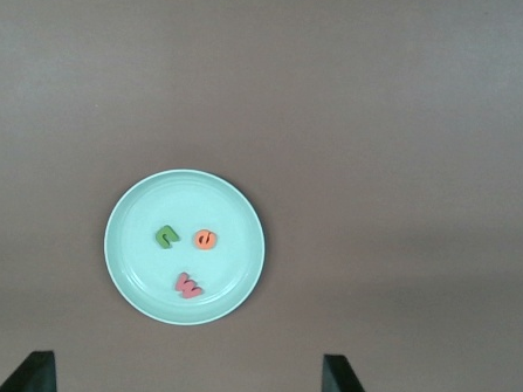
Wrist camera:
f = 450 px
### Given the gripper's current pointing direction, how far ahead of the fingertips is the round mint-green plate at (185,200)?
0.412 metres forward.

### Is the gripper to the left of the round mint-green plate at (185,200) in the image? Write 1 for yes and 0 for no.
0

